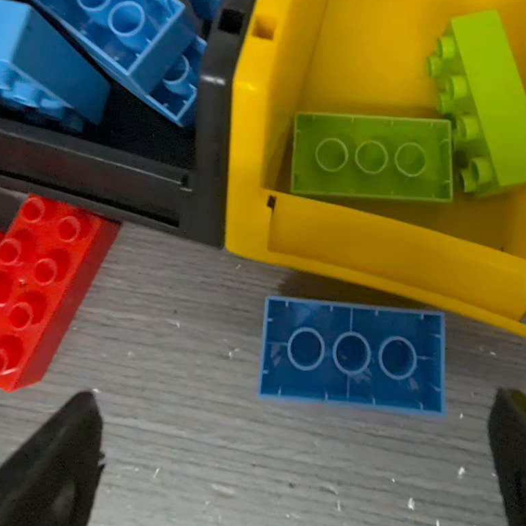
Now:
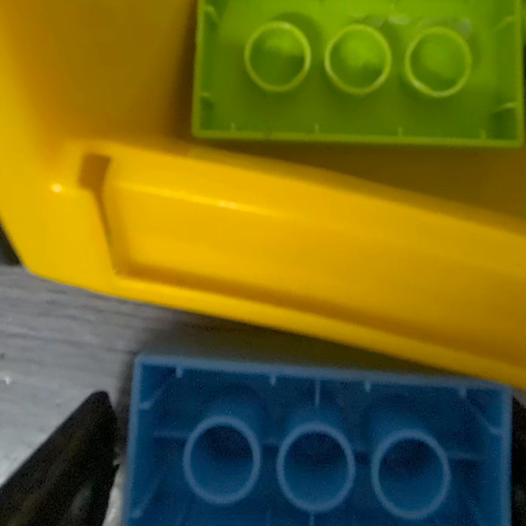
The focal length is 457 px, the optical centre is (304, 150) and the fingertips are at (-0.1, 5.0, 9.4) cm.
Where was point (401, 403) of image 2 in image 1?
[392, 321]
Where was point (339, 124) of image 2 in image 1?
[362, 188]
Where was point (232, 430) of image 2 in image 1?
[311, 334]
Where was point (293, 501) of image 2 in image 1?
[340, 369]
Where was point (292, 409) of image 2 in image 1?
[339, 324]
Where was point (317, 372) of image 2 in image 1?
[352, 305]
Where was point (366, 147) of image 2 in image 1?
[375, 200]
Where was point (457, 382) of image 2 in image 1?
[419, 311]
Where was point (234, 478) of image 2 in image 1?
[312, 358]
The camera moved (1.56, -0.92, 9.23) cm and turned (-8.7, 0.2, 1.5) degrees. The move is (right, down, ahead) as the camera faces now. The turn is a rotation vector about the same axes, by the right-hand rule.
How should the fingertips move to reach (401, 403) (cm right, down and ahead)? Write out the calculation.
In image 1: (392, 321)
Lens distortion: small
Without the rotation = (392, 321) rotated by (8.7, -0.2, -1.5) degrees = (390, 243)
Parallax in y = 243 - 403 = -160 px
Pixels from centre = 243 - 150 = 93 px
Depth = (focal length * move down - pixels from centre * move ahead) / parallax = (457 * (-0.92) - 93 * 9.23) / (-160) = (-420.44 - 858.39) / (-160) = -1278.83 / (-160) = 8.0 cm
Right of the camera ≈ 1.7 cm
Down from the camera ≈ 4.1 cm
From the fingertips = (right, down, depth) - fingertips = (1.7, 4.1, 8.0) - (-0.1, 5.0, 9.4) = (1.8, -0.9, -1.4) cm
Would closing now pinch that exact spot? maybe
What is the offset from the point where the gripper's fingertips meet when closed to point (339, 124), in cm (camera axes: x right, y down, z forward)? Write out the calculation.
In image 1: (362, 188)
Lens distortion: small, but non-square pixels can throw off triangulation
Depth ≈ 9.4 cm
Right of the camera = (x - centre x) * depth / focal length = (339 - 304) * 9.4 / 457 = 0.7 cm
Down from the camera = (y - centre y) * depth / focal length = (124 - 150) * 9.4 / 457 = -0.5 cm
From the fingertips = (right, down, depth) - fingertips = (0.7, -0.5, 9.4) - (-0.1, 5.0, 9.4) = (0.8, -5.5, 0.0) cm
Would closing now pinch that exact spot? no
